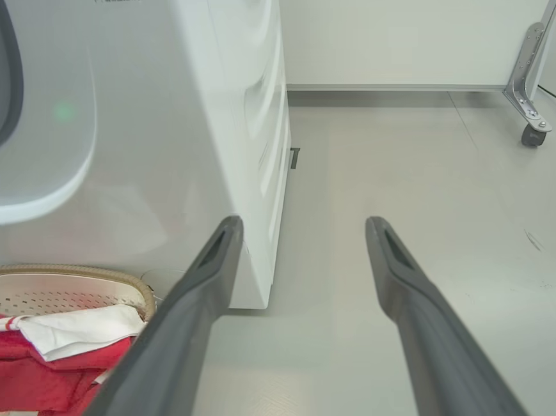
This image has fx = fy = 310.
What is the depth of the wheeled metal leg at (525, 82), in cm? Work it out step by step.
True size ≈ 25.7 cm
Opposite edges: (523, 42), (530, 146)
Apparent size = √((530 - 523)² + (146 - 42)²) = 104 px
Distance = focal length · true size / apparent size = 310 · 25.7 / 104 = 76.6 cm
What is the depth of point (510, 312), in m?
0.470
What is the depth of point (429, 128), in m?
0.844
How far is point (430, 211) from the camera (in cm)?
63.2
